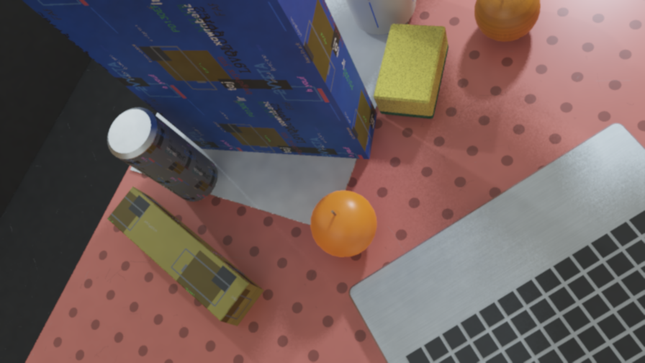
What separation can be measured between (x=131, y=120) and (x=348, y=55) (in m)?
0.211

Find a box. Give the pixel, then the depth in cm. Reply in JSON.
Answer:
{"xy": [186, 257], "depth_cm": 59.1}

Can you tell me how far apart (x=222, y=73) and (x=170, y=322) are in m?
0.282

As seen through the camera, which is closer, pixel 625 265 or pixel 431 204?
pixel 625 265

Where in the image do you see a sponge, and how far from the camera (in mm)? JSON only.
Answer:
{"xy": [412, 70], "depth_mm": 588}

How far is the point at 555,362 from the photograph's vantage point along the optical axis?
485mm

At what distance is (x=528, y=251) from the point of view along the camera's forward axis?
20.57 inches

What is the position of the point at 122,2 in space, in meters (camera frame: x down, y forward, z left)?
(-0.125, 0.407, 0.140)

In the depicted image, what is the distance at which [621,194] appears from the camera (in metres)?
0.516

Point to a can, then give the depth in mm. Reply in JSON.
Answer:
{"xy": [162, 154], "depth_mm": 555}

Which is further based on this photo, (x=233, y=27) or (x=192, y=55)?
(x=192, y=55)

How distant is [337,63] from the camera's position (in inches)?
19.29

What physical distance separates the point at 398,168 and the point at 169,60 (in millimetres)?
252

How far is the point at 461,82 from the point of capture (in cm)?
61.3

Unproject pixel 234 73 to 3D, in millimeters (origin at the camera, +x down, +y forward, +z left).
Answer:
(-89, 478, 72)

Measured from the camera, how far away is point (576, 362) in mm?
481

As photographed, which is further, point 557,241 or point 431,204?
point 431,204

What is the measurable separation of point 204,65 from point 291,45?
0.300ft

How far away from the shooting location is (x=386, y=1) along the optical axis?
60.2 cm

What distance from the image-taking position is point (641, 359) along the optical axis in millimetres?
468
